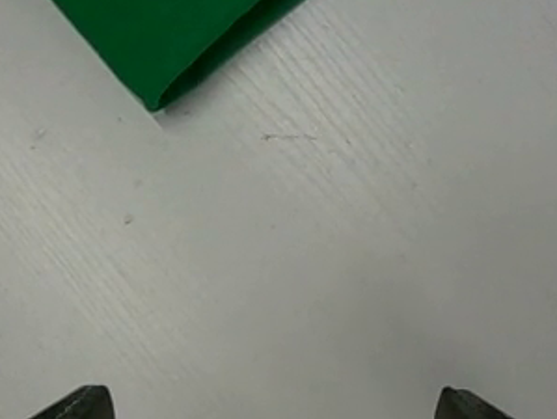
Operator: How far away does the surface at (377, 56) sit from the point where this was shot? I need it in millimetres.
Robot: 306
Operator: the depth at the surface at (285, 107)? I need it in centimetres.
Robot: 30.9
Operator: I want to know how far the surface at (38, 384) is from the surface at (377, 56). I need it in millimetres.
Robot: 200
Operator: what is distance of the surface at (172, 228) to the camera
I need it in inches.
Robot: 12.3
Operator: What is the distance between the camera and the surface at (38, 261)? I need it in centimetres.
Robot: 31.6
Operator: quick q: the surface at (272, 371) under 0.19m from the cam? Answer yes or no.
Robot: No.
